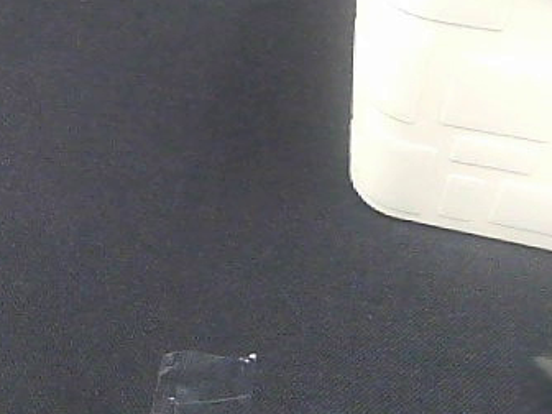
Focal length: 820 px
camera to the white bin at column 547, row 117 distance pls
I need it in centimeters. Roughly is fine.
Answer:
34
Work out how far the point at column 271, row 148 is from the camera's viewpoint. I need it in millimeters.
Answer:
463
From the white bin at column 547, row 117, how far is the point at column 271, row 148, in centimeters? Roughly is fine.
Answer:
17
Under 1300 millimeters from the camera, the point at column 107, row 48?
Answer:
Yes
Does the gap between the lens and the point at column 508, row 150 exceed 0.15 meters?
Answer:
Yes
